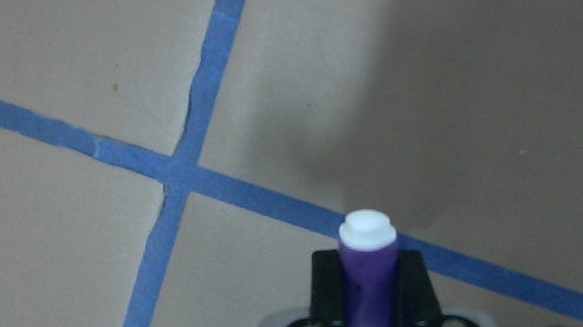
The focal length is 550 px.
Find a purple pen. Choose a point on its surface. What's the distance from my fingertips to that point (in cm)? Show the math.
Where the fingertips would meet: pixel (366, 284), depth: about 16.0 cm
Purple pen: pixel (369, 252), depth: about 14.1 cm
Ahead = object depth - fingertip depth = 14.1 - 16.0 = -1.9 cm
Right of the fingertips: about -0.1 cm
Down from the fingertips: about -1.5 cm
Total distance = sqrt(ahead^2 + right^2 + down^2) = sqrt((-1.9)^2 + (-0.1)^2 + (-1.5)^2) = 2.4 cm
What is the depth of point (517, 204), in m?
0.19
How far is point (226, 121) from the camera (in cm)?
19.2
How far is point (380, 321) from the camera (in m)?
0.12
